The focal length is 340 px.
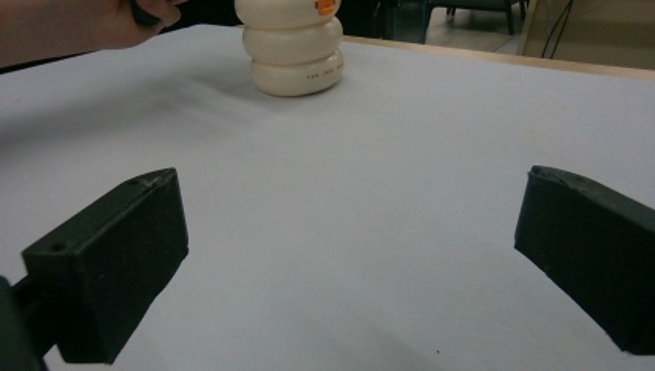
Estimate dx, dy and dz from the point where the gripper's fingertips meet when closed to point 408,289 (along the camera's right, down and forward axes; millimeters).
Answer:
(29, 40, 42)

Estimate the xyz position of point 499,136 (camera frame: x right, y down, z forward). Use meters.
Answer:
(0.132, -0.038, 0.253)

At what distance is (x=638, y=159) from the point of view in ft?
0.705

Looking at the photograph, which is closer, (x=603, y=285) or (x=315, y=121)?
(x=603, y=285)

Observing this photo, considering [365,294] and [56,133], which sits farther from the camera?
[56,133]

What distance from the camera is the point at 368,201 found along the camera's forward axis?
20.7 centimetres

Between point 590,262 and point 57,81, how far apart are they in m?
0.598

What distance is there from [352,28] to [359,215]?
60.93 inches

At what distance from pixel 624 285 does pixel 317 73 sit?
1.002ft

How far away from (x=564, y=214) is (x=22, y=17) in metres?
0.373

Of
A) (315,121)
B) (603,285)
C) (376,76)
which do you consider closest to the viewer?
(603,285)

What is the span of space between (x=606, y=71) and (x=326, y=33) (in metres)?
0.325

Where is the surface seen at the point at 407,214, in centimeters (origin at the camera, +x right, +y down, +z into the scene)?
(4.7, 1.6, 19.5)

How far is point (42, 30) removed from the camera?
10.76 inches

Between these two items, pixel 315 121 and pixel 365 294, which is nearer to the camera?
pixel 365 294

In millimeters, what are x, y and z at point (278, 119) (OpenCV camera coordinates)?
(-43, -61, 307)

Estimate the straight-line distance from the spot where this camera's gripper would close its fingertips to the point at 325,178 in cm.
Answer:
11.8

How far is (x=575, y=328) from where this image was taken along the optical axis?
13.3 centimetres

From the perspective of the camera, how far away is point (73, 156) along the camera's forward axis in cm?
28.3

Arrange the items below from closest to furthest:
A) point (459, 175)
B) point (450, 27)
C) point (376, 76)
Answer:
point (459, 175) → point (376, 76) → point (450, 27)

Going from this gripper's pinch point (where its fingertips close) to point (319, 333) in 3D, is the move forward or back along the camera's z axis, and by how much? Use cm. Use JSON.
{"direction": "forward", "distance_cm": 2.9}

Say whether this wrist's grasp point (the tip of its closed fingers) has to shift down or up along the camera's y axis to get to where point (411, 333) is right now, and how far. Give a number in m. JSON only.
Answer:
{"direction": "down", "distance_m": 0.052}

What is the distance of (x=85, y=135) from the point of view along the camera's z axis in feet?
1.031

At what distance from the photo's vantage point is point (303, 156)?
25.4 cm

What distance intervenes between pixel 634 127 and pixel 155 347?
33.8 cm

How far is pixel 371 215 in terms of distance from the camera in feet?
0.645

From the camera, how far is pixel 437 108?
0.299 meters
